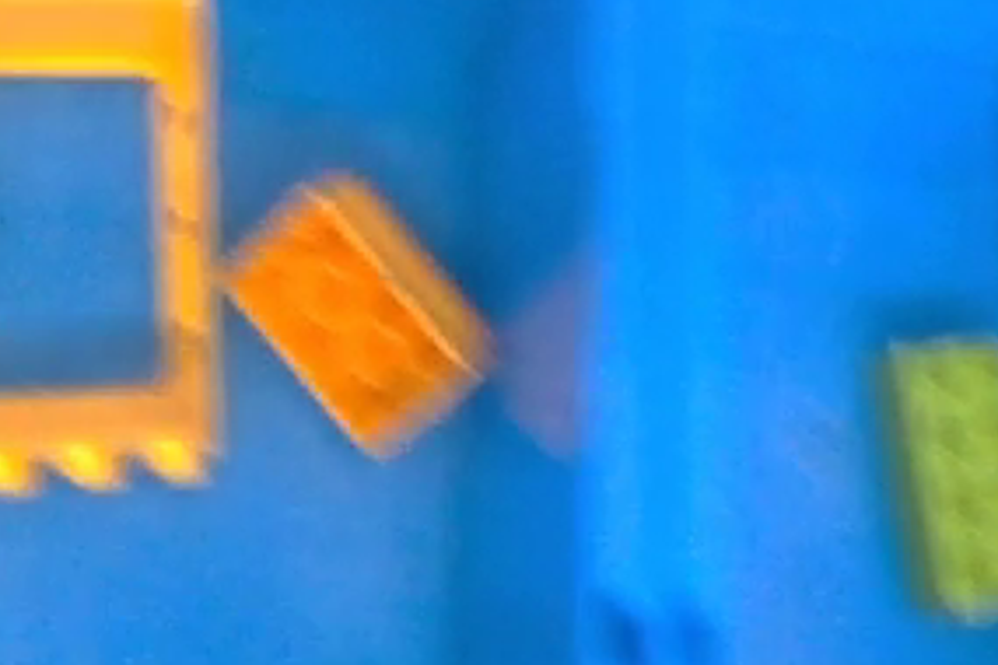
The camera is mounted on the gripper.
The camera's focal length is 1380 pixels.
Suppose the small orange brick at x=355, y=309 slid a tiny bit right within the picture. Would its on-screen distance from the lime green brick at x=971, y=477 grow?
Answer: No.
Where, right or left, would the lime green brick at x=971, y=477 be in a left-right mirrored copy of the picture?
Answer: Left.
